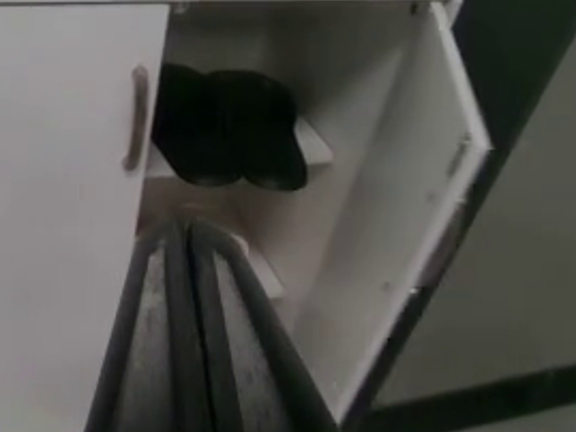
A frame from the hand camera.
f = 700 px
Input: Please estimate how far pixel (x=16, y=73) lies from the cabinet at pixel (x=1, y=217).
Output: Approximately 122 mm.
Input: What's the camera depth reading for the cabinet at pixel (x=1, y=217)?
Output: The camera is 509 mm from the cabinet at pixel (x=1, y=217).
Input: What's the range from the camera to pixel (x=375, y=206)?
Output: It's about 700 mm away.
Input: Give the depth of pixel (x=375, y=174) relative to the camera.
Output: Maybe 691 mm.
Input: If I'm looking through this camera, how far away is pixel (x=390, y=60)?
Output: It's roughly 652 mm from the lens.
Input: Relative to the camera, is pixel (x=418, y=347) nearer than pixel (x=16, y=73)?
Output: Nope.
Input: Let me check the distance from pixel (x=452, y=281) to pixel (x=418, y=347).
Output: The distance is about 120 mm.
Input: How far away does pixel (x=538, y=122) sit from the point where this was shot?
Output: I'd estimate 743 mm.
